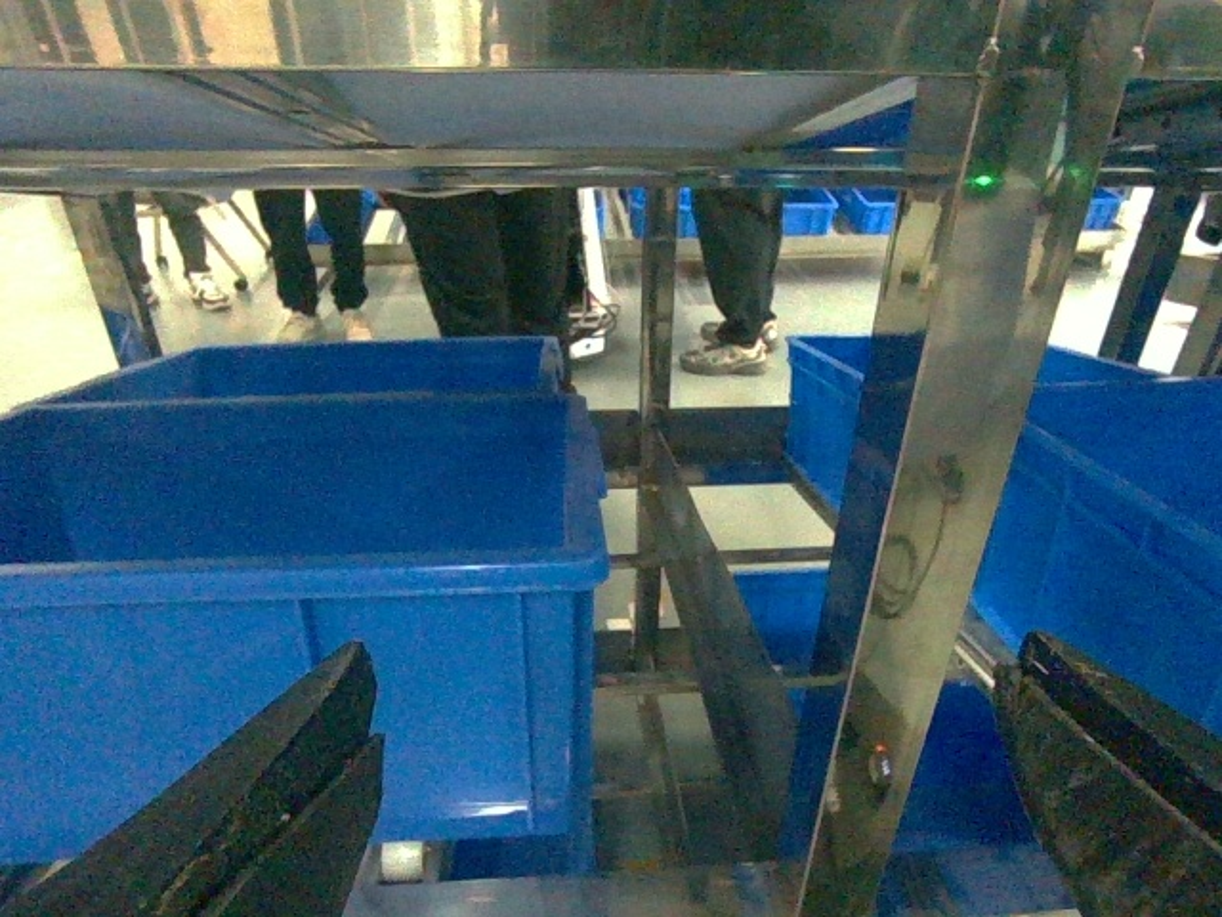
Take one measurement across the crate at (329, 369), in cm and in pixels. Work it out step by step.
Actual size ≈ 48.7 cm
Opposite edges: (113, 374), (561, 364)
Size in pixels = √((561 - 113)² + (374 - 364)²) = 448 px
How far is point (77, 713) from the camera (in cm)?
36.0
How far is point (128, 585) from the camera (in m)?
0.328
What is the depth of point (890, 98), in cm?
24.7
